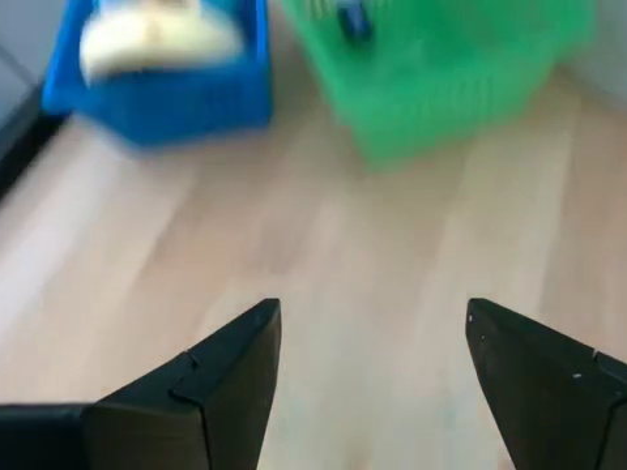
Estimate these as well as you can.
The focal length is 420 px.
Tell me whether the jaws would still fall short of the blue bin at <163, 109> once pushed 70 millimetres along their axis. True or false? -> true
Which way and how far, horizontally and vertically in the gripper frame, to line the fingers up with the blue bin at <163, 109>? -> left: 9.8 centimetres, up: 4.4 centimetres
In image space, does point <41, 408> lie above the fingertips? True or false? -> false
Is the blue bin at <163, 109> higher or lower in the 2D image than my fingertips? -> higher
